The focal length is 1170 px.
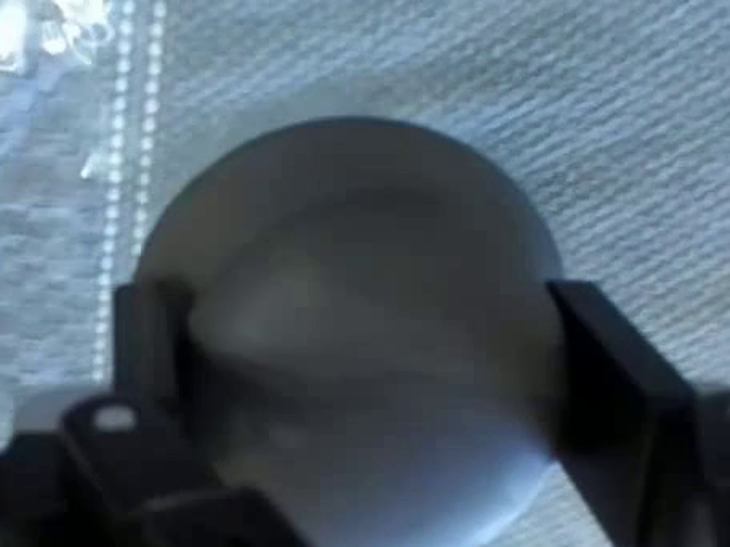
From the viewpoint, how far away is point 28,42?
324 mm

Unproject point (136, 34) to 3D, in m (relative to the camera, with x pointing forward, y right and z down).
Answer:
(0.328, -0.065, -0.068)

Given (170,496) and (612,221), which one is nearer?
(170,496)

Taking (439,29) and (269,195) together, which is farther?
(439,29)

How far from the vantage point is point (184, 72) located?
334 millimetres

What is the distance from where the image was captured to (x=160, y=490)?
0.108 m

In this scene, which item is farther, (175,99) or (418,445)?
(175,99)

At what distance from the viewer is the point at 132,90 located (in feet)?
1.096

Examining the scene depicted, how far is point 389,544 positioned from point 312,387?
0.023 meters

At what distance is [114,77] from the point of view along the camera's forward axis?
332 millimetres

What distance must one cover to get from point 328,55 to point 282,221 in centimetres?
19.4

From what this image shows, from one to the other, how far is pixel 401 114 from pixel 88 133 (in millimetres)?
91

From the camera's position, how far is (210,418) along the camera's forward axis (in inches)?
5.70

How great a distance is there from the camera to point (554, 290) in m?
0.165

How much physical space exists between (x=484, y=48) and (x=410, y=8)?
0.95 inches

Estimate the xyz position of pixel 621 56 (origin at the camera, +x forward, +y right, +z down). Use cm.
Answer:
(34.8, 7.0, -6.1)

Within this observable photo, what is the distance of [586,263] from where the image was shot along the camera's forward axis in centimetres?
37.3
